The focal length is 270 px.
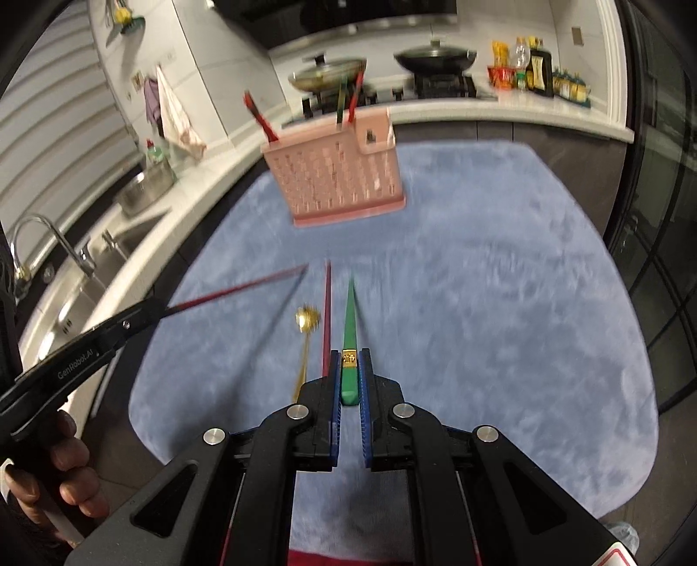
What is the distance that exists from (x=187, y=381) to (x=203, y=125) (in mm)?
910

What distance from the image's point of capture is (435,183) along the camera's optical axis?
42.2 cm

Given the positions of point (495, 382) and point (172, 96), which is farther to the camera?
point (172, 96)

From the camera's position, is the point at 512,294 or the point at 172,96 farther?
the point at 172,96

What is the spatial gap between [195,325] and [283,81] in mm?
1341

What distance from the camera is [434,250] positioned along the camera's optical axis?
32.4 centimetres

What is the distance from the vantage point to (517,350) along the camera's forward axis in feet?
0.71

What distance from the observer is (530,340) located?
0.711 feet

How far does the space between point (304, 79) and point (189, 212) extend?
2.201 feet

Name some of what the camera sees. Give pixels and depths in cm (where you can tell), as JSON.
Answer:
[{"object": "green chopstick", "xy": [350, 322]}, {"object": "gold spoon", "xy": [307, 322], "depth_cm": 29.2}]

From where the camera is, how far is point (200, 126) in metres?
0.74

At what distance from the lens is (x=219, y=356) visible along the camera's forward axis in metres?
0.30

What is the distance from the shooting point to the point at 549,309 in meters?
0.23

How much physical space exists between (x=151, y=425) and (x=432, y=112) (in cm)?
93.8

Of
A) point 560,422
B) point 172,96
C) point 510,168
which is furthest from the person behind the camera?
point 172,96

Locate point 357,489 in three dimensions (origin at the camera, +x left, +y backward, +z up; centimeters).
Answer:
(-0.6, -17.8, -16.1)

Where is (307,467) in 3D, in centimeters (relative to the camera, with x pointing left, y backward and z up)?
(1.2, -6.1, -4.7)

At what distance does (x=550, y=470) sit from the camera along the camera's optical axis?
137 mm
